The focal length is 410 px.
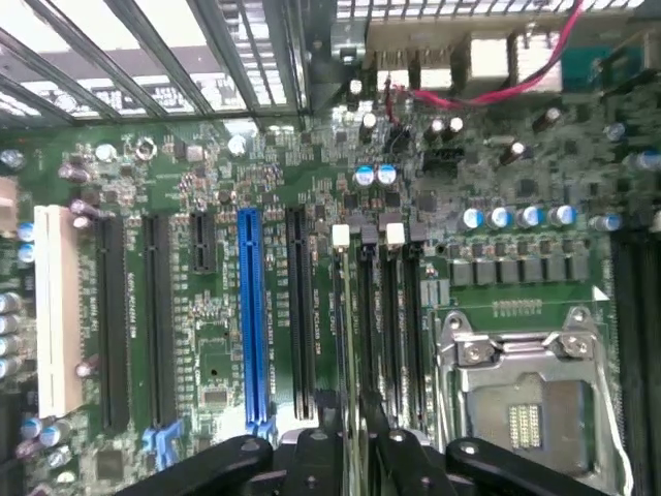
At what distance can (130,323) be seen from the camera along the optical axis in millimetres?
176

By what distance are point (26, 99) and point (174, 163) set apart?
2.26 inches

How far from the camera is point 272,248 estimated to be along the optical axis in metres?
0.179

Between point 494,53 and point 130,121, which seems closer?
point 494,53

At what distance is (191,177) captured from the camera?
0.180 meters

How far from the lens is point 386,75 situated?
166 mm

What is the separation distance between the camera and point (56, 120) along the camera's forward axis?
0.570 feet

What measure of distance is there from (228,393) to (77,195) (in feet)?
0.360

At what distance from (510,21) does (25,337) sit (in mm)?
235

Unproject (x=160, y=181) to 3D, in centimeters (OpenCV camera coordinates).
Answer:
(-7.5, -3.2, 18.0)

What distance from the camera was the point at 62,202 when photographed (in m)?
0.178

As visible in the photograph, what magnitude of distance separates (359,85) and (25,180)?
0.153 meters

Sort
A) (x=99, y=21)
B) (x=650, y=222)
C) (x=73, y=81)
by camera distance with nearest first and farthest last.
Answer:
1. (x=99, y=21)
2. (x=73, y=81)
3. (x=650, y=222)

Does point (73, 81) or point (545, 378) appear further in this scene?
point (545, 378)

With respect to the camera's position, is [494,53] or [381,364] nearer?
[494,53]

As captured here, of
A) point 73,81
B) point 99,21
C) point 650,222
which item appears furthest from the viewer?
point 650,222

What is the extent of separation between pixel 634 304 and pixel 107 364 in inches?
9.16

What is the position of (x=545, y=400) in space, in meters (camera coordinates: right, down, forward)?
(0.094, 0.064, 0.175)

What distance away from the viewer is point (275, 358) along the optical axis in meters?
0.177

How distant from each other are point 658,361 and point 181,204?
222mm

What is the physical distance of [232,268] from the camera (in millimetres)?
179

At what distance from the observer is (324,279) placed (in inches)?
7.03

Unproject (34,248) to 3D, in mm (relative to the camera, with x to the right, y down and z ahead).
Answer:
(-125, -2, 170)
